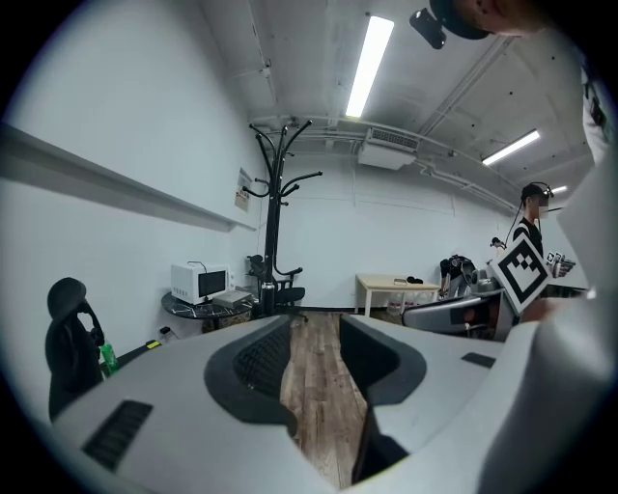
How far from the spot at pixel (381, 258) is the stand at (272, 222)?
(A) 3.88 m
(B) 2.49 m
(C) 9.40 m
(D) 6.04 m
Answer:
(B)
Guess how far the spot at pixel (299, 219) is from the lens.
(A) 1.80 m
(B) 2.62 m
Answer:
(B)
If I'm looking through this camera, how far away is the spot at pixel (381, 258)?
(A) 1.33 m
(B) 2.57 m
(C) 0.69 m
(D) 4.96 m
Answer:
(B)
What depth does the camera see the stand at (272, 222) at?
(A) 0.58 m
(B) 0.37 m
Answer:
(A)
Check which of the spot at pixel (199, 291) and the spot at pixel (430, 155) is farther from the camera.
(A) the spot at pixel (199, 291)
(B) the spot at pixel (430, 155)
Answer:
(B)
